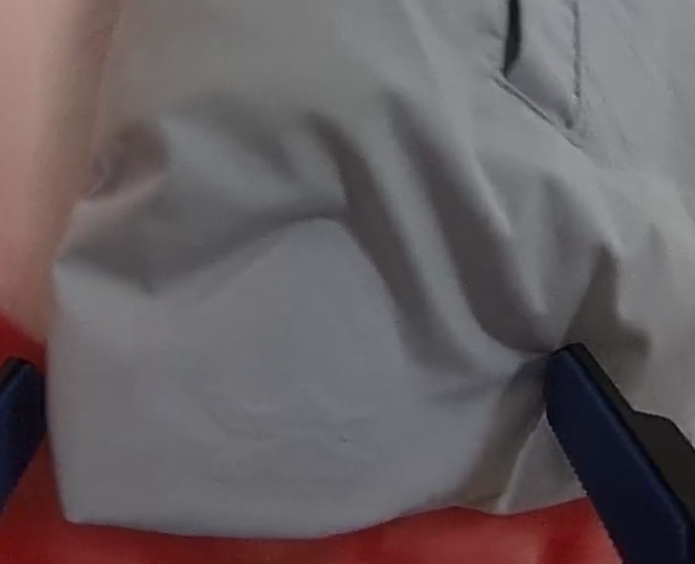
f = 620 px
How far does the surface at 453,303 lie from the point of view of this shot? 11.0 cm.
Work out how far the surface at 256,116 is from the camera's viewpoint. 9.4 cm.
what is distance of the surface at 516,208 to the camera 10.6 cm.
Please tell me the depth of the surface at 466,492 as seen from the camera. 12.6 cm.
Please report the distance between the lens and the surface at 9,346. 11.3 cm.
How far is the surface at 178,243 from where the picture was taken? 9.7 cm.
